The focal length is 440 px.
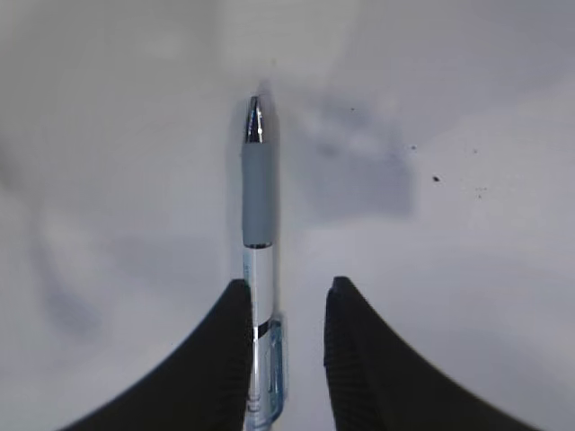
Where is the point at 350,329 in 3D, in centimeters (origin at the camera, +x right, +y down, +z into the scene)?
(1.2, 2.7, 8.9)

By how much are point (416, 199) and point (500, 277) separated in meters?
0.044

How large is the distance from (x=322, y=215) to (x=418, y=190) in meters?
0.037

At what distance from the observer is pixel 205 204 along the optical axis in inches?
6.92

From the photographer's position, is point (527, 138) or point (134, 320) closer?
point (527, 138)

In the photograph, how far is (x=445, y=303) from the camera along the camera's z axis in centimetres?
17.2

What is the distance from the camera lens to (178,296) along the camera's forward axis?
0.614 feet

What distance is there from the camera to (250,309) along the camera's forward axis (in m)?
0.110

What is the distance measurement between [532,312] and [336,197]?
0.086 meters

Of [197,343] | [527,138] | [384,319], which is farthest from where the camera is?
[384,319]

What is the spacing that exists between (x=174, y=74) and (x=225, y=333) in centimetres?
11.0

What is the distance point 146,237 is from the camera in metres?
0.183

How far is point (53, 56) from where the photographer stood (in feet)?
0.558

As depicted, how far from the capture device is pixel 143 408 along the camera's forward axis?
6.5cm

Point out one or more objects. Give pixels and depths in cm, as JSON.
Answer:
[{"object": "pen", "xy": [256, 197], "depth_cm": 16.3}]

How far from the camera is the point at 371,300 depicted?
6.92 inches

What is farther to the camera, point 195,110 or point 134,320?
point 134,320

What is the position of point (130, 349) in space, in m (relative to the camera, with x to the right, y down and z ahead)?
(-0.070, 0.067, 0.197)
